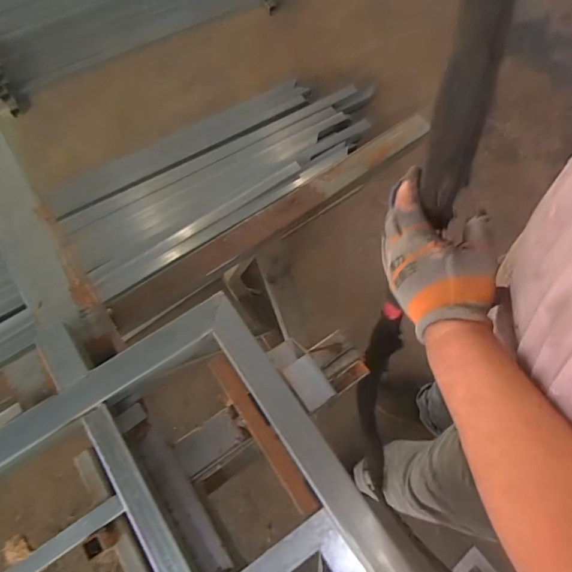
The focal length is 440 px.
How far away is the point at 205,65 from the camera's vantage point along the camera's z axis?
1976 mm

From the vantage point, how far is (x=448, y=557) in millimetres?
1090

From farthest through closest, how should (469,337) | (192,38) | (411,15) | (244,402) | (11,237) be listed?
(192,38) > (411,15) > (11,237) > (244,402) > (469,337)

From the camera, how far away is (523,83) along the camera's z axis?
64.97 inches

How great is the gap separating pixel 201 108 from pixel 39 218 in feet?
3.478

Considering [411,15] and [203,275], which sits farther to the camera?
[411,15]

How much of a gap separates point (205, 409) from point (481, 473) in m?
1.123

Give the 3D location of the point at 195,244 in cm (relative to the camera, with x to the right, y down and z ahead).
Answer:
(-29.0, -13.1, 140.0)

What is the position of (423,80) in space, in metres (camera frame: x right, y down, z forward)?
(0.513, -0.769, 1.645)

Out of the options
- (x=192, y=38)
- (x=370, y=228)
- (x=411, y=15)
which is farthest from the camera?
(x=192, y=38)

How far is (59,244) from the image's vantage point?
0.674 meters

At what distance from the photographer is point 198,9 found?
1.844m

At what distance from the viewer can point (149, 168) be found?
5.057ft

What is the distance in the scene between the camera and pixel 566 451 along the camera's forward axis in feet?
1.022

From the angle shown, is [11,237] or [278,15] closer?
[11,237]

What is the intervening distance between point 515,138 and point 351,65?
26.12 inches

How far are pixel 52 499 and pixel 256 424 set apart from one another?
3.490 feet

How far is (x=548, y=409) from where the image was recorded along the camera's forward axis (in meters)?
0.337

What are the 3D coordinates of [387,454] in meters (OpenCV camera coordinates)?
(0.227, 0.378, 0.987)

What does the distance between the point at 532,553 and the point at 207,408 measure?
1164 millimetres

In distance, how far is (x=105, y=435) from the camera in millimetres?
517

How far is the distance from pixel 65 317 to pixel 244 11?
5.893 ft
